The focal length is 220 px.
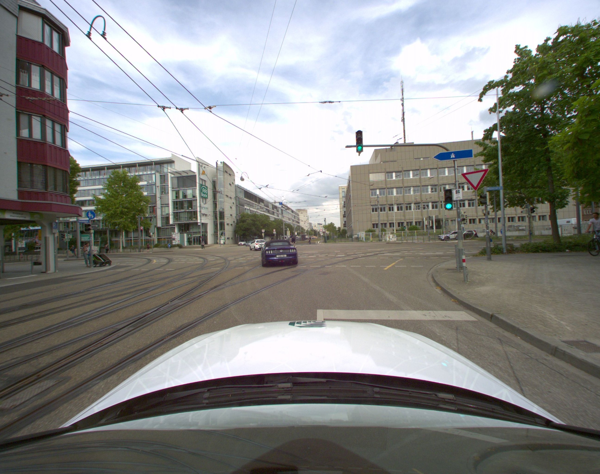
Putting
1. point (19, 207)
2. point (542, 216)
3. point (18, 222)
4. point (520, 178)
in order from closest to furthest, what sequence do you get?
1. point (19, 207)
2. point (18, 222)
3. point (520, 178)
4. point (542, 216)

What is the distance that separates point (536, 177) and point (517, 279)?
1226 centimetres

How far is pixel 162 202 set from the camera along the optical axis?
6743 centimetres

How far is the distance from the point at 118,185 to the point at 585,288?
2100 inches

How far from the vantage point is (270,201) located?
2803 centimetres

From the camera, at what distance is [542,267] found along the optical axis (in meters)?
7.55

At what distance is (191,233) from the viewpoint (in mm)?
66457

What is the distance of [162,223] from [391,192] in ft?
226

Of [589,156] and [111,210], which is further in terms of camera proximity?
[111,210]

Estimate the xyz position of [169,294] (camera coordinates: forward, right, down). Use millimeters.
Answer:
(6158, -3699, 1601)

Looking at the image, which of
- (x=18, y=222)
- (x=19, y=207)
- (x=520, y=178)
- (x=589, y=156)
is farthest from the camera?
(x=520, y=178)

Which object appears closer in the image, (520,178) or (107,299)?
(107,299)

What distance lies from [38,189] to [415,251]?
23.4 metres

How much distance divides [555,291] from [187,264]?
15.9 metres

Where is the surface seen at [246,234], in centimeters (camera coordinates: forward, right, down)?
(7365, -1905, -33)

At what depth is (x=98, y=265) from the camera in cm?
1600

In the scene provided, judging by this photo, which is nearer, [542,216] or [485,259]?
[485,259]

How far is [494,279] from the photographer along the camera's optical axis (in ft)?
21.1

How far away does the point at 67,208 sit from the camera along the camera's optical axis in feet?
42.8

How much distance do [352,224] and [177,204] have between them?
5282 centimetres

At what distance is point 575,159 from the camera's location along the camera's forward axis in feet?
23.3

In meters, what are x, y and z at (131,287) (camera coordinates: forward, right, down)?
(7.44, -5.72, 1.69)

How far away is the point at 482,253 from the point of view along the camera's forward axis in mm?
13223
